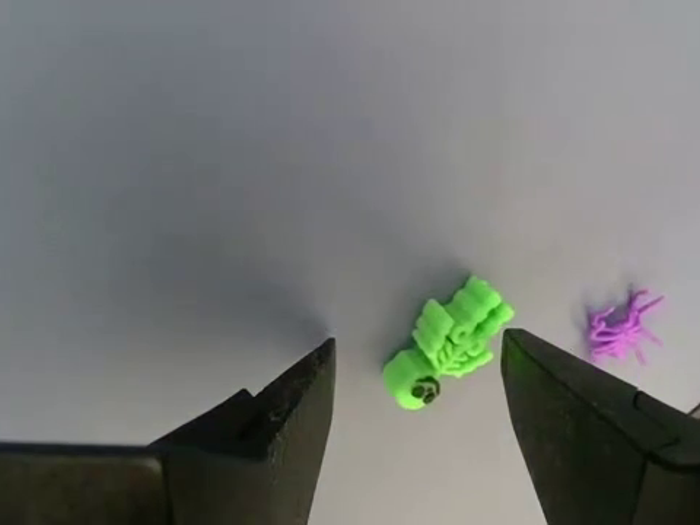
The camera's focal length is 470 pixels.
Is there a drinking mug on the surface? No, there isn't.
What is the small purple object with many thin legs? A toy spider
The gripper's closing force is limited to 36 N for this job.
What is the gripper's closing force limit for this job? The closing force limit is 36 N.
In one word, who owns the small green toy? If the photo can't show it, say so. Unknown
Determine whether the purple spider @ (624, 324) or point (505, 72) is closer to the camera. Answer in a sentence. Comparing how far the purple spider @ (624, 324) and point (505, 72) are from the camera, the nearer is point (505, 72).
